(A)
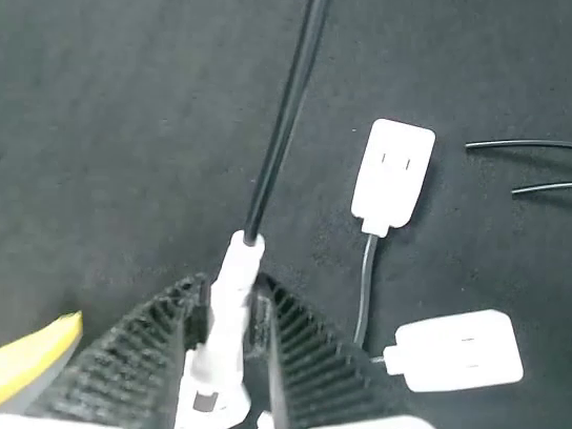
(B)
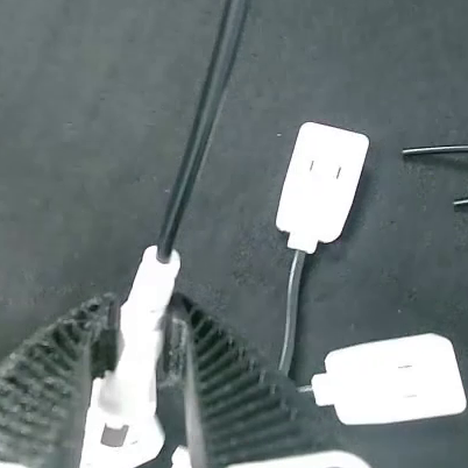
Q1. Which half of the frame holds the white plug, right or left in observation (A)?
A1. right

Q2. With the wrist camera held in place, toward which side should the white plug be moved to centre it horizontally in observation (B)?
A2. left

